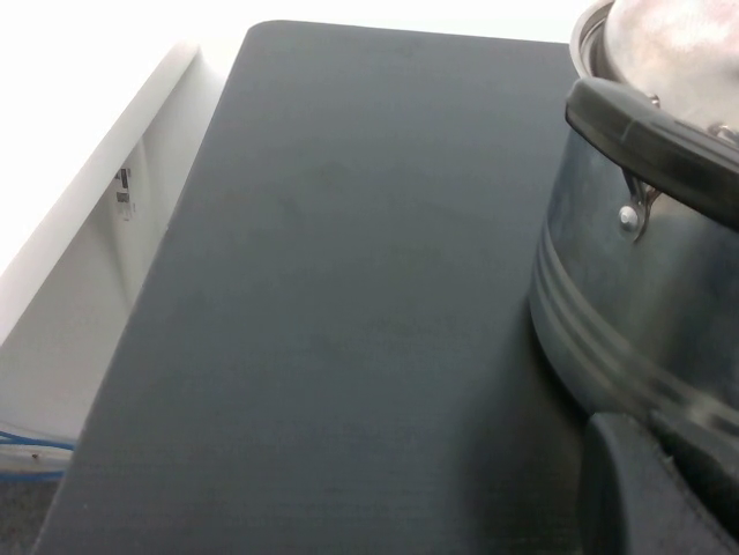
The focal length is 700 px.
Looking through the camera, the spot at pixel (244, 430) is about 10.0 inches away.
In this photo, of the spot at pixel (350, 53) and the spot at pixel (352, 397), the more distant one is the spot at pixel (350, 53).
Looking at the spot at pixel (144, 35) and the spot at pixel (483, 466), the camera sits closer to the spot at pixel (483, 466).
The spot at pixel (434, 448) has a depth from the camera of 10.2 inches.
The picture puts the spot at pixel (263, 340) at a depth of 11.4 inches.
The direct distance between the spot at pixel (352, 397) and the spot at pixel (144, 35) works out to 19.0 inches.
